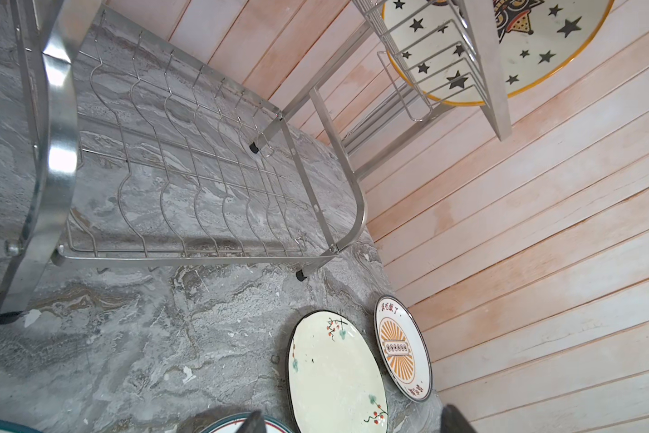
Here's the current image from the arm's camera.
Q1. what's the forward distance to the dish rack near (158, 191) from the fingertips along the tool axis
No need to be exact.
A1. About 26 cm.

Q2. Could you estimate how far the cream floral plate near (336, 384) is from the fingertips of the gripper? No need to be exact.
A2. About 35 cm.

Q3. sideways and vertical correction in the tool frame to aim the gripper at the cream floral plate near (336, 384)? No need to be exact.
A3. Left: 3 cm, down: 26 cm.

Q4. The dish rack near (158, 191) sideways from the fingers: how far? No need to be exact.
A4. Left: 22 cm.

